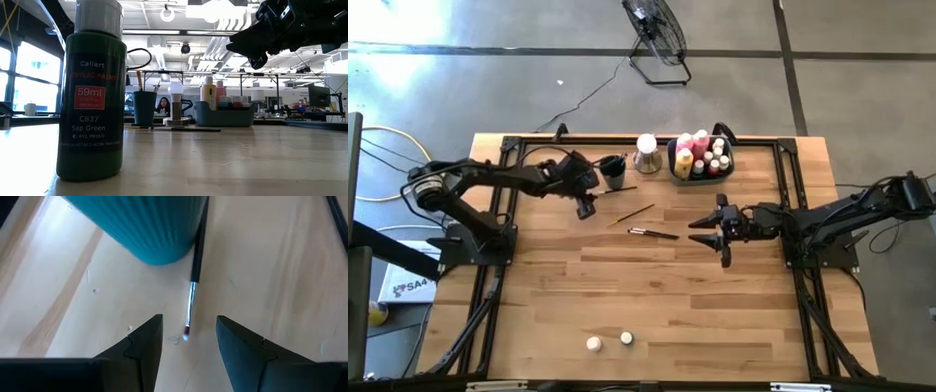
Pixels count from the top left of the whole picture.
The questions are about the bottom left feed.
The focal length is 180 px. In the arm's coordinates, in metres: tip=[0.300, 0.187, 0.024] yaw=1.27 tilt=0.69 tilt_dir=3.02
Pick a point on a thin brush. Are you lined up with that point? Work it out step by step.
Thin brush: pixel (194, 283)
Spot straight below the gripper: (192, 328)
Offset right in the image ≈ 0.003 m
Offset up in the image ≈ 0.031 m
Image right, in the arm's axes = (cos(yaw), sin(yaw)) = (cos(1.27), sin(1.27)) = (0.296, 0.955)
Image up, in the arm's axes = (-sin(yaw), cos(yaw)) = (-0.955, 0.296)
Move = offset right · image right + offset up · image up = 0.003 · (0.296, 0.955) + 0.031 · (-0.955, 0.296) = (-0.029, 0.012) m
Goal = tip + move = (0.300, 0.187) + (-0.029, 0.012) = (0.271, 0.199) m
Length of the move = √((-0.029)² + 0.012²) = 0.031 m
Lined up (within 0.02 m)? 0.031 ≥ 0.02, so no
